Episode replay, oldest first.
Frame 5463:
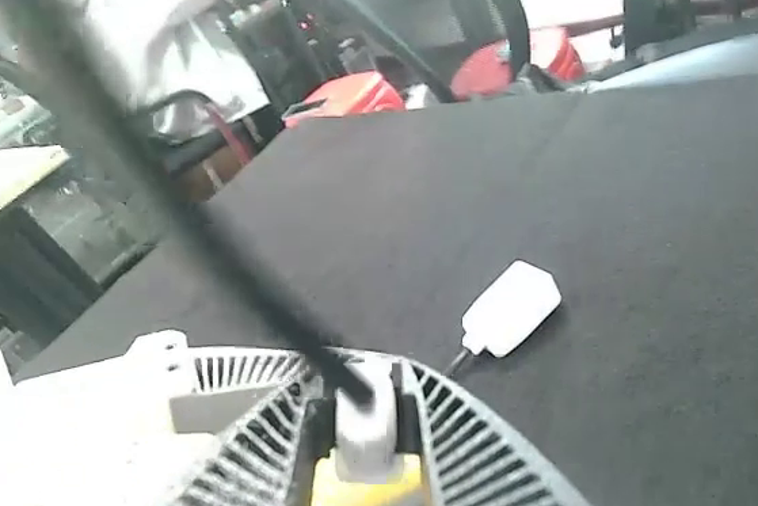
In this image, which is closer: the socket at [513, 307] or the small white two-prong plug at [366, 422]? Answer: The small white two-prong plug
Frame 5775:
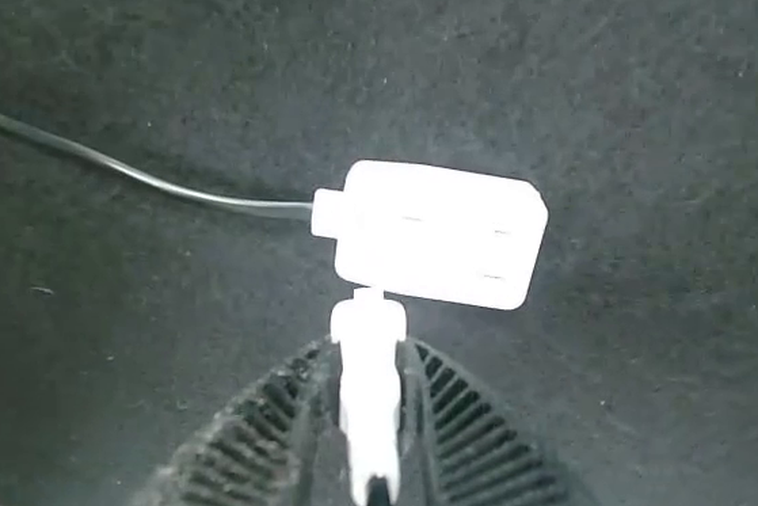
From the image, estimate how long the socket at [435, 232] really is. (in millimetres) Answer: Around 58 mm
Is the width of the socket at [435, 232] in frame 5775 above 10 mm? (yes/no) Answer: Yes
